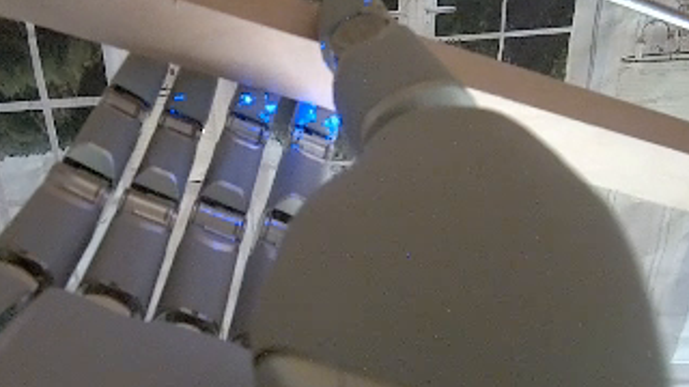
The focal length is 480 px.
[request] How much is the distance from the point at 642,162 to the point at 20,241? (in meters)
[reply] 0.180 meters.
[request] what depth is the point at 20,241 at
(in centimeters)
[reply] 8.1 centimeters.
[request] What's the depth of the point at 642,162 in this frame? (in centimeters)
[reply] 17.6 centimeters.
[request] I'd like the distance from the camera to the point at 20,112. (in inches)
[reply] 20.8 inches.
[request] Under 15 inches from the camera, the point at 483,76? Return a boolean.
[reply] True
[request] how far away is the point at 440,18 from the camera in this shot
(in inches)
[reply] 22.8 inches.
